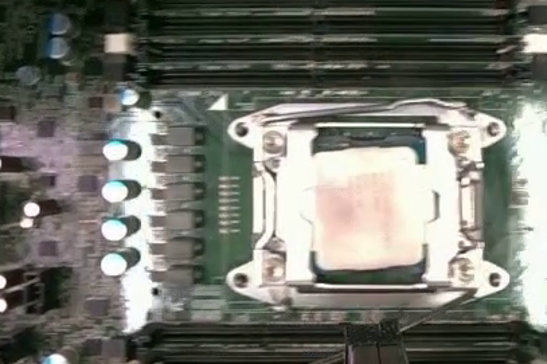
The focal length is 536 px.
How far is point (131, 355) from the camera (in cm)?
18.1
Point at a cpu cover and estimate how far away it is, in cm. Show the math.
Location: (465, 201)
Opposite edges: (253, 203), (481, 203)
Apparent span = 481 − 253 = 228 px
True span ≈ 8.3 cm
Depth = focal length × true span / apparent span = 536 × 8.3 / 228 = 19.5 cm
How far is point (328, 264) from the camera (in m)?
0.191
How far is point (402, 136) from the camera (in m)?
0.197
